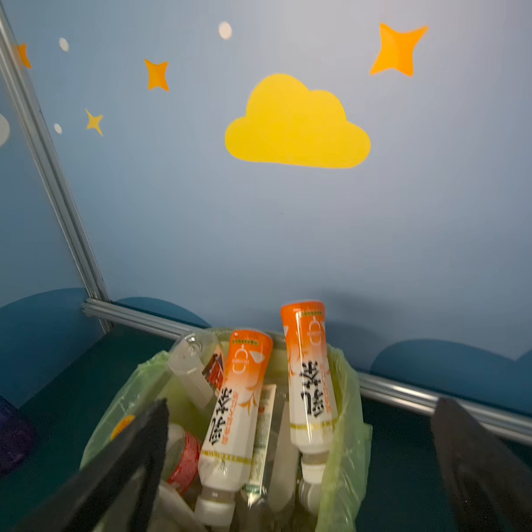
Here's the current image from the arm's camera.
In the photo, the yellow-green bag seen at [150, 385] is found to the left of the gripper.
In the pointing direction, the distance still to close between the jaws and the yellow-green bag seen at [150, 385] is 19 centimetres.
